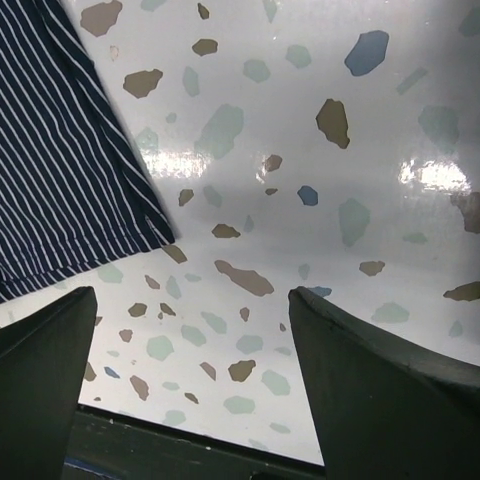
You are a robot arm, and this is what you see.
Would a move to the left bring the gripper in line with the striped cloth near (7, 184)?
Yes
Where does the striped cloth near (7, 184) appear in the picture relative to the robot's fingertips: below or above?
Above
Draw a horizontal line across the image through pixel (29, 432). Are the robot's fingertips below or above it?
Above
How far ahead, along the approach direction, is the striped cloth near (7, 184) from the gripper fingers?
Around 0.083 metres
